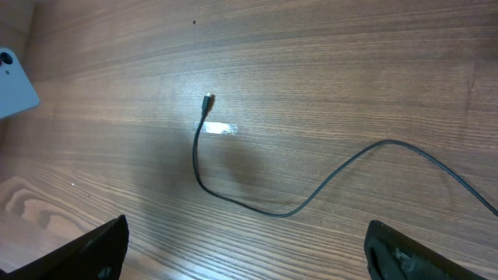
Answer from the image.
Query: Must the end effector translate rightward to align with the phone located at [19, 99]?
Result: no
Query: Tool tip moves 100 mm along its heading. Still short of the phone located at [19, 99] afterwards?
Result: yes
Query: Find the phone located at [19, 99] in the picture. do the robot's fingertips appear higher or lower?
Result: lower
